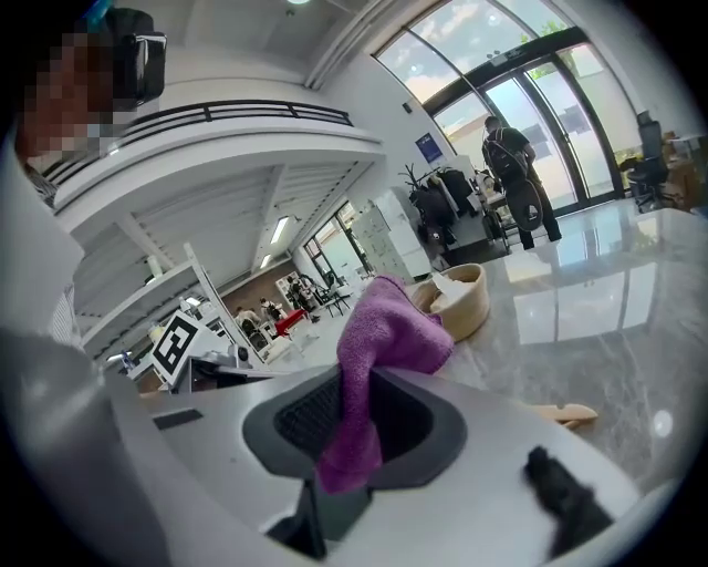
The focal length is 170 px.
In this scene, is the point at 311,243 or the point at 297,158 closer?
the point at 297,158

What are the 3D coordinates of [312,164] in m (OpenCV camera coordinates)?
(-0.756, -2.015, 2.461)

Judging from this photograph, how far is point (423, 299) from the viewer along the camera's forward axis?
1.336 feet

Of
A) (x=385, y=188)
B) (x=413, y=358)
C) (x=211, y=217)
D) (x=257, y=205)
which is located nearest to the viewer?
(x=413, y=358)

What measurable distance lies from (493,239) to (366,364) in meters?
3.06

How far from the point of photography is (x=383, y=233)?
315.9 cm

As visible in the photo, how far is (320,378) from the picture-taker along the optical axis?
8.4cm

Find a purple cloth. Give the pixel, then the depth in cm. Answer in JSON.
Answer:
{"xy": [382, 333], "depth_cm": 9.7}

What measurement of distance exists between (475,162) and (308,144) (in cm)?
262.1

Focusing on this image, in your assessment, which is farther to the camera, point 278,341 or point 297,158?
point 278,341

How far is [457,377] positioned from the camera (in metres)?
0.23

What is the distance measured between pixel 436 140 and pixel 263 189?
295.8 cm

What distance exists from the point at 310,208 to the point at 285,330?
311.7 cm

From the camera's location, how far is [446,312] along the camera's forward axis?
284 mm

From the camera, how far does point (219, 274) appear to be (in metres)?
3.86

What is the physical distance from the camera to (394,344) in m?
0.10

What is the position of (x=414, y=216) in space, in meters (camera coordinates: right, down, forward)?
(1.024, -1.176, 2.784)

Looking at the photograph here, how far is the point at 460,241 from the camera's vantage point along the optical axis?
8.423ft
